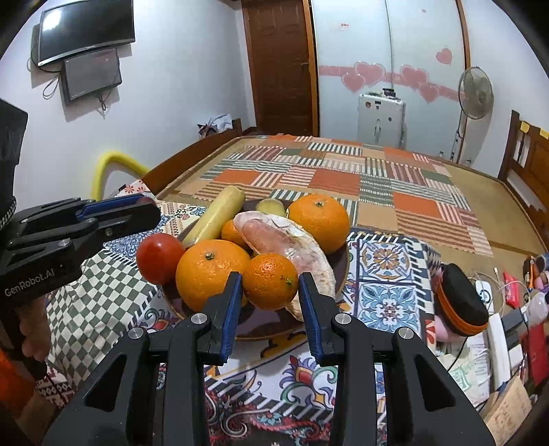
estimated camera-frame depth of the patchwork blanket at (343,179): 75.2 centimeters
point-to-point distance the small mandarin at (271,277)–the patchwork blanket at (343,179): 73.3 centimeters
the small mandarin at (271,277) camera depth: 10.9 centimeters
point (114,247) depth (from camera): 28.1 centimeters
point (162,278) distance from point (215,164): 91.4 centimeters
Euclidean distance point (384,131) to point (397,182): 90.8 centimeters
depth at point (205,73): 163.3 centimeters
